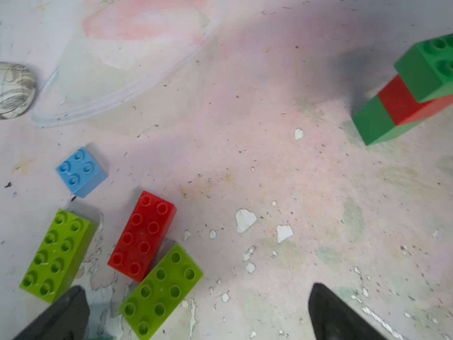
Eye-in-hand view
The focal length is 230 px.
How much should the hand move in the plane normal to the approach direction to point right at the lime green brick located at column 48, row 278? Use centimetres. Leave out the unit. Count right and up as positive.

[-12.0, -7.9]

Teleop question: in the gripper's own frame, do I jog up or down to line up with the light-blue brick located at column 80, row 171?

down

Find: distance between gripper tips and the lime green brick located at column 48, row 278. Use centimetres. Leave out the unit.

15.7

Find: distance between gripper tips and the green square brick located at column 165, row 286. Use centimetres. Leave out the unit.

9.7

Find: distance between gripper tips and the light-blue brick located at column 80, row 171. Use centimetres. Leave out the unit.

16.6

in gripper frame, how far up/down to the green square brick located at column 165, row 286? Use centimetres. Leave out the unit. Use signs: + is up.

-7.7

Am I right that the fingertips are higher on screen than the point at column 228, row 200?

no

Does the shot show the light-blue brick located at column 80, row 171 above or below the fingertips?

above

